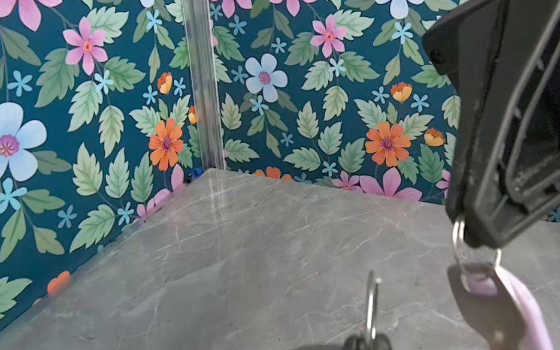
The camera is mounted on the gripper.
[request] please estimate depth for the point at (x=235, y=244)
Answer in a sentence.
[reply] That's 0.644 m.
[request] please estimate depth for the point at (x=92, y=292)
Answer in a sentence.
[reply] That's 0.592 m.
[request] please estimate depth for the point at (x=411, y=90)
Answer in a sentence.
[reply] That's 0.684 m.
